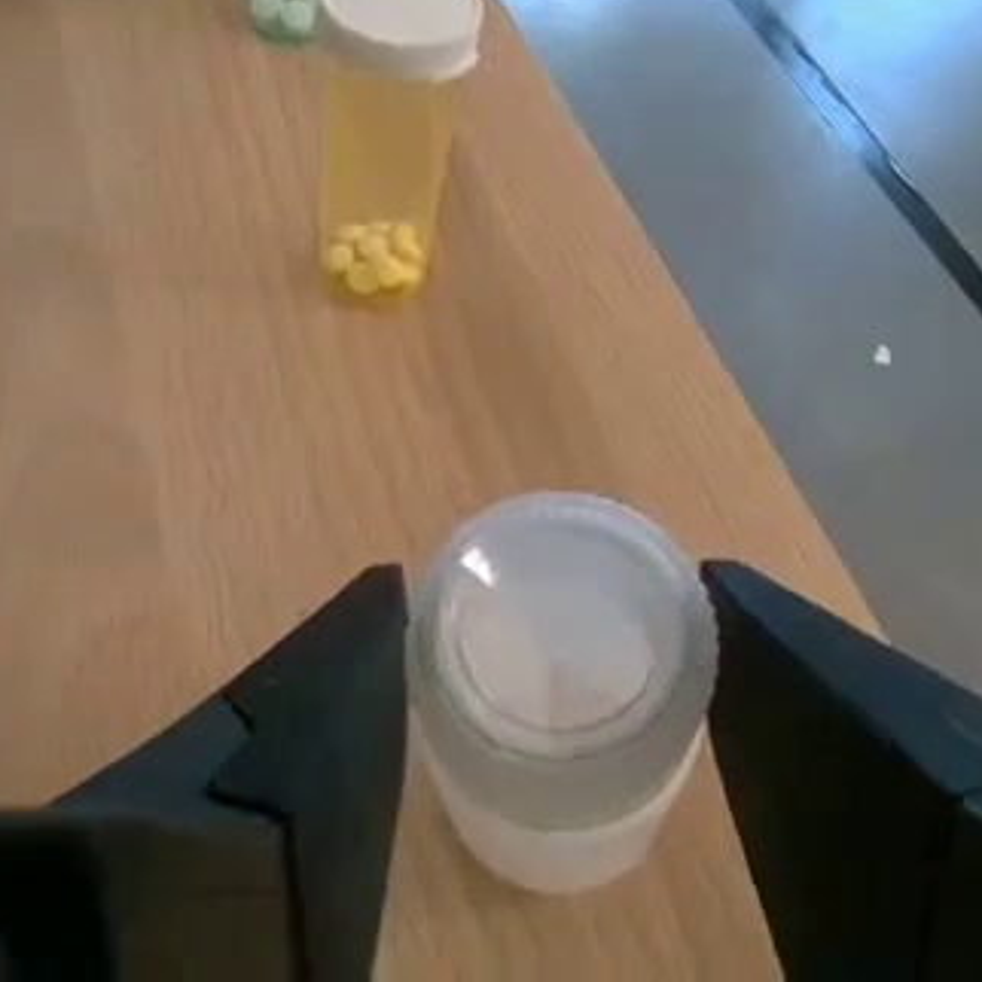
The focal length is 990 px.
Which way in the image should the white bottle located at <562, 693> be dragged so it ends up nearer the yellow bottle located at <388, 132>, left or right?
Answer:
left
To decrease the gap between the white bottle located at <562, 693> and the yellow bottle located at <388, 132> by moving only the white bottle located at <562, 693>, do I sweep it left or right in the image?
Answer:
left
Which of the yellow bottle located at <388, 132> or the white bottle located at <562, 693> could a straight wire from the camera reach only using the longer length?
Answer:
the yellow bottle
